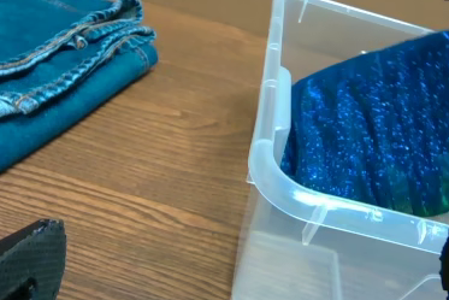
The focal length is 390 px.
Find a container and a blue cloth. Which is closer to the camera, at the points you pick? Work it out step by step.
Container: pixel (337, 256), depth ≈ 17.9 cm
Blue cloth: pixel (427, 121), depth ≈ 26.8 cm
Depths: 17.9 < 26.8
Closer to the camera: container
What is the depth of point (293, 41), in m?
0.394
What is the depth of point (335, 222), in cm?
15.6
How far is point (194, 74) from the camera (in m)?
0.473
